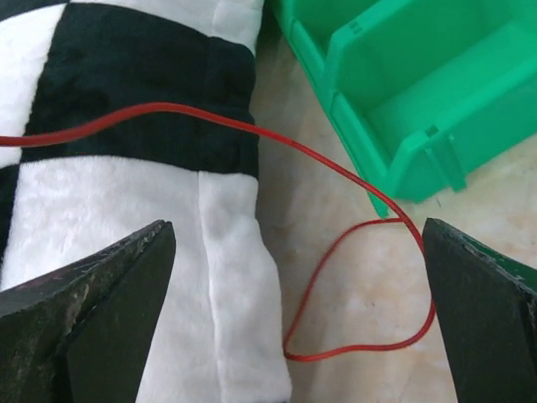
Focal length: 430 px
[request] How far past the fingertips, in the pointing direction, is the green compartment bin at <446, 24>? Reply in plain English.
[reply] Moving straight along its axis, the tool tip reaches the level of the green compartment bin after 218 millimeters.
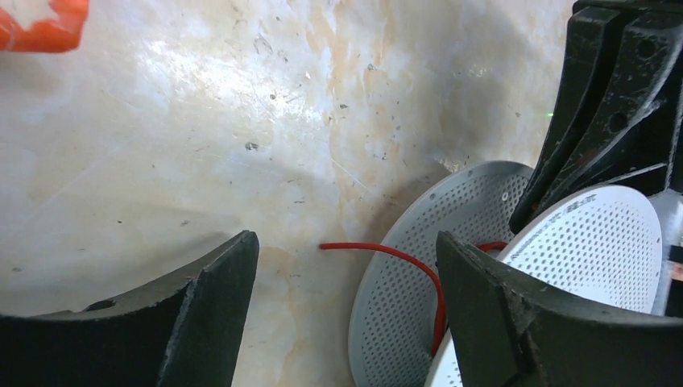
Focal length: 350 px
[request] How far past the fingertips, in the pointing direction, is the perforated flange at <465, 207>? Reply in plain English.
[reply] Moving straight along its axis, the tool tip reaches the level of the perforated flange at <465, 207> after 52 millimeters.
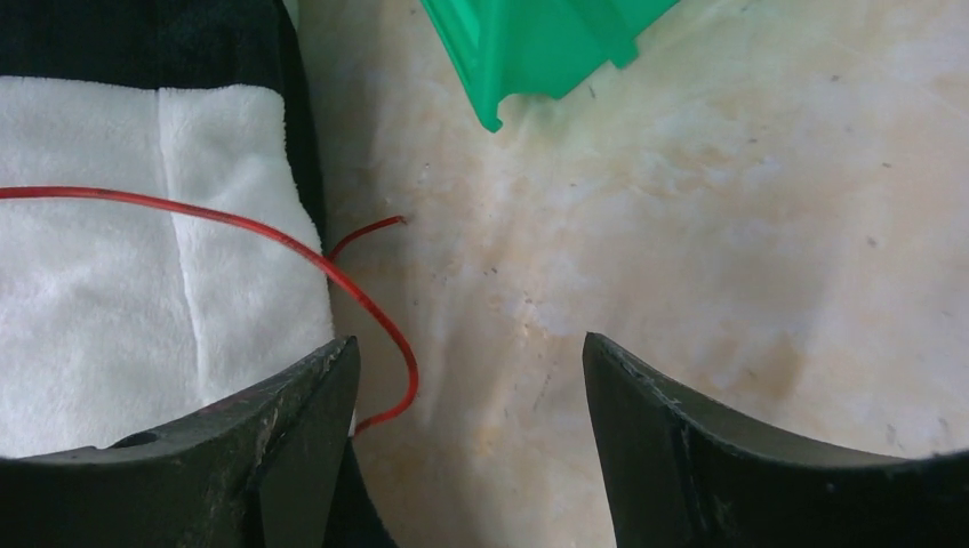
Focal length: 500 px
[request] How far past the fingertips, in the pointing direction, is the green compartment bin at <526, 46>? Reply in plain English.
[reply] Moving straight along its axis, the tool tip reaches the level of the green compartment bin after 90 millimeters.
